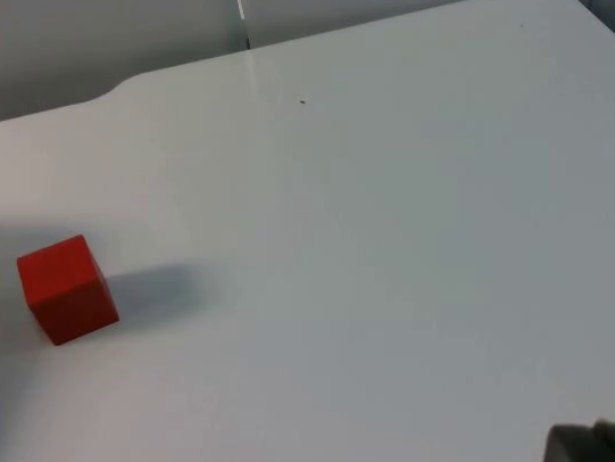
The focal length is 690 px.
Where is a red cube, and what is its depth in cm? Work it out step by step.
Location: (71, 303)
Edges: (47, 247), (83, 333)
Size in the image = √((83 - 47)² + (333 - 247)²) = 93 px
True size ≈ 6.7 cm
Distance = focal length · true size / size in the image = 690 · 6.7 / 93 = 49.7 cm
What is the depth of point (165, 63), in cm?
77.1
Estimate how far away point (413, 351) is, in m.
0.480
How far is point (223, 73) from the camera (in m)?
0.732
